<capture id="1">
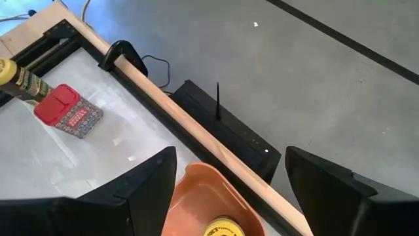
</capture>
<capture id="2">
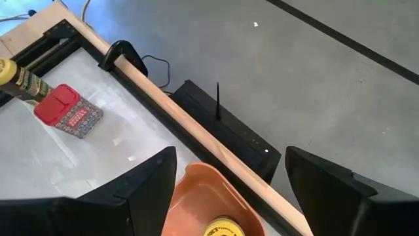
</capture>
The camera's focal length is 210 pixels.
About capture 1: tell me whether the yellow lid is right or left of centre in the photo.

left

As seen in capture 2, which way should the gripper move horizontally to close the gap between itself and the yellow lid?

left

